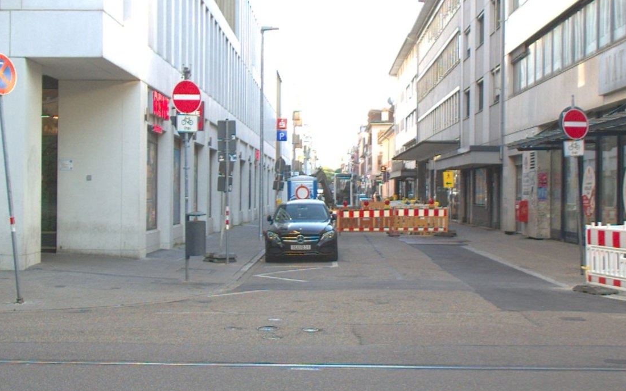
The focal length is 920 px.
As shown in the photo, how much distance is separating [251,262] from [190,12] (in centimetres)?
948

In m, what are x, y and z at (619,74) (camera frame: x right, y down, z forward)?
(7.36, -2.75, 22.09)

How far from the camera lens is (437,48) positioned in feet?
199

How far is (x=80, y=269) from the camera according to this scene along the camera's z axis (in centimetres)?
1770

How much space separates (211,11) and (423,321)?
23.4 m

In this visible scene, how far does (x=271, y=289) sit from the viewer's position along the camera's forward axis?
15656 millimetres

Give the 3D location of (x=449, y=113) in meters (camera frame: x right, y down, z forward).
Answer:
(8.15, -4.66, 54.97)

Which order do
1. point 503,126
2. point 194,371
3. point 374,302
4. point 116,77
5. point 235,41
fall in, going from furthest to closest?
point 235,41
point 503,126
point 116,77
point 374,302
point 194,371

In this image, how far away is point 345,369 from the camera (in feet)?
26.9

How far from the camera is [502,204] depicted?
3770 centimetres

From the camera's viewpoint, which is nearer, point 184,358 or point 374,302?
point 184,358

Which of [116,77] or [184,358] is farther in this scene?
[116,77]

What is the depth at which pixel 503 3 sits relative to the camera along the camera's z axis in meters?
37.0

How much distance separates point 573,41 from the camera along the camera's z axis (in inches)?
1077

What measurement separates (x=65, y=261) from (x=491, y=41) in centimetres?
2612

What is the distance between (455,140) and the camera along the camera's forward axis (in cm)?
4949

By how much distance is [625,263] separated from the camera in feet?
49.0

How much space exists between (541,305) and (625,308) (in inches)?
46.9

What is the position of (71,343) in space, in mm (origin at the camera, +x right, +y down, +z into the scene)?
(-2534, 1478, 9630)

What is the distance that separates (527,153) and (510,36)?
212 inches

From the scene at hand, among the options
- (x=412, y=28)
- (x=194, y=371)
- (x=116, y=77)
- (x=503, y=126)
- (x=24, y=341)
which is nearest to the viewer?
(x=194, y=371)

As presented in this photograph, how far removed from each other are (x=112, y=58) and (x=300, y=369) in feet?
35.7

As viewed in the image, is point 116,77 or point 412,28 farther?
point 412,28
